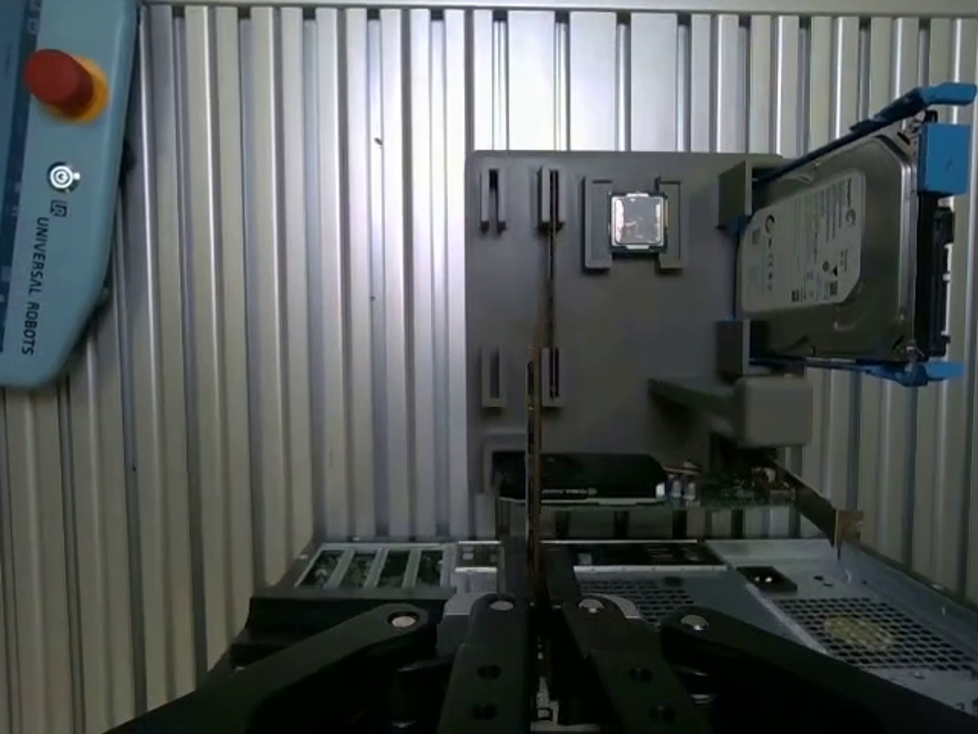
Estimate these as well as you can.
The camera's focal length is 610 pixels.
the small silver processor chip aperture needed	1.3in
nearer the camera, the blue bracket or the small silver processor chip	the blue bracket
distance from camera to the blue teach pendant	13.3in
